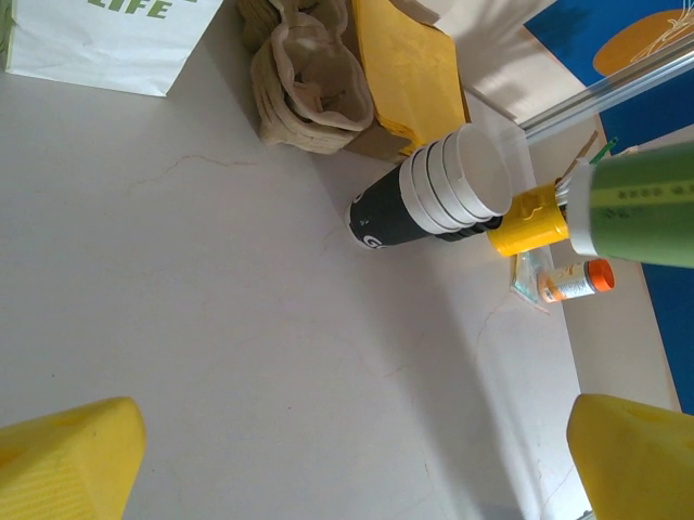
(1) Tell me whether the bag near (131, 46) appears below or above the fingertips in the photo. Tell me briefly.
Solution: In the photo, the bag near (131, 46) is above the fingertips.
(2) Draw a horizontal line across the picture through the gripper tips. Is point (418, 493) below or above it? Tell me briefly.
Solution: In the picture, point (418, 493) is below the gripper tips.
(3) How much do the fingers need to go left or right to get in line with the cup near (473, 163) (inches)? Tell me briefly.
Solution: Roughly 4.1 in right.
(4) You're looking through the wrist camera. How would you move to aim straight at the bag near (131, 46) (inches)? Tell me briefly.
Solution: Approximately 6.0 in left and 3.1 in up.
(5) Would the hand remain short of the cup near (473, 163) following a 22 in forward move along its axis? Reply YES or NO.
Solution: NO.
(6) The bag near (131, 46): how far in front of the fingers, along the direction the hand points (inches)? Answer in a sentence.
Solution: That'd be 10.1 in.
